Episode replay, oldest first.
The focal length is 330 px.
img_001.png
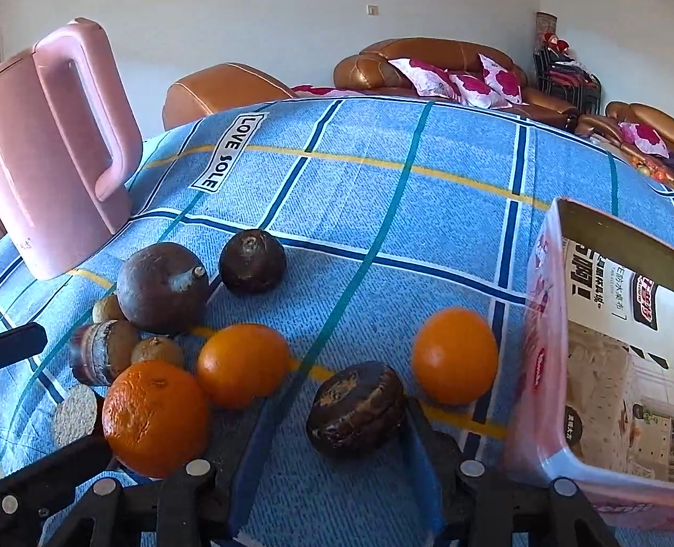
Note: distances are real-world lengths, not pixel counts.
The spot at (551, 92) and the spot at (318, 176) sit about 12 feet from each other.
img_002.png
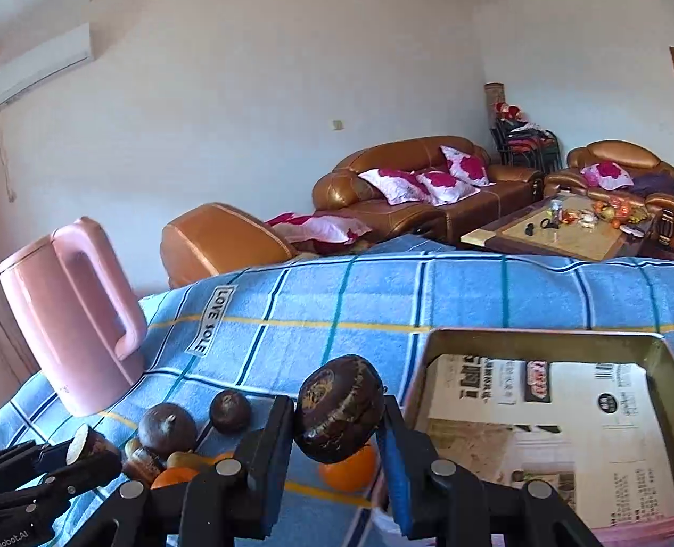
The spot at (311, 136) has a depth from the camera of 8 feet.
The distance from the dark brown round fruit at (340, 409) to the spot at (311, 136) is 9 feet.
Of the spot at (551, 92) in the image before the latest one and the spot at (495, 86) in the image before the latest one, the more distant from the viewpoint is the spot at (551, 92) in the image before the latest one.
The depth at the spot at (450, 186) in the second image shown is 8 feet.
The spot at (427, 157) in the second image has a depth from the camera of 9 feet.
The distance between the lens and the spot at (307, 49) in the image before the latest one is 6 feet.
